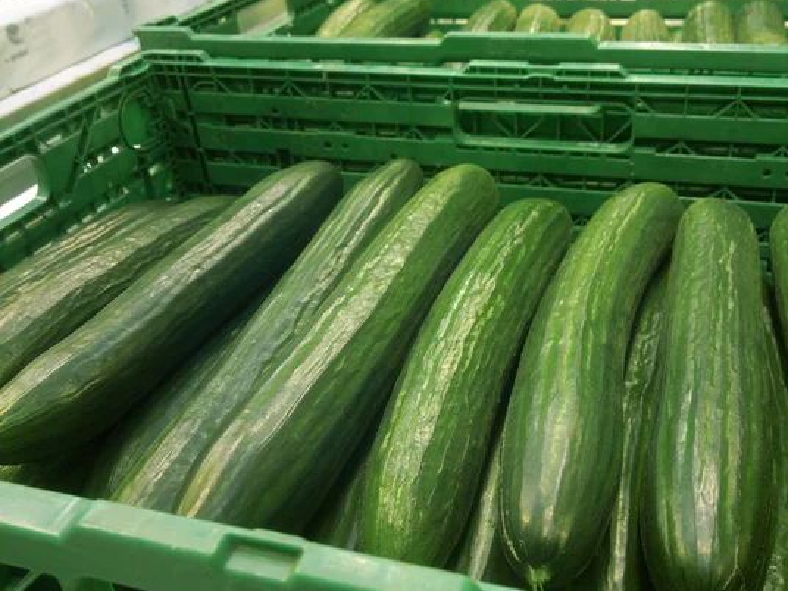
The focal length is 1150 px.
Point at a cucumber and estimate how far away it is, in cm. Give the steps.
Position in the image: (577, 390)
Edges: (529, 584), (632, 187)
Size in pixels = sqrt((632 - 529)**2 + (584 - 187)**2) = 410 px
True size ~ 24.0 cm
Distance from the camera = focal length * true size / size in pixels = 1150 * 24.0 / 410 = 67.3 cm
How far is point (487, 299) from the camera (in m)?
0.754
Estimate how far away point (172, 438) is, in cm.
69.1
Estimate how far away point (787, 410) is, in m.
0.731
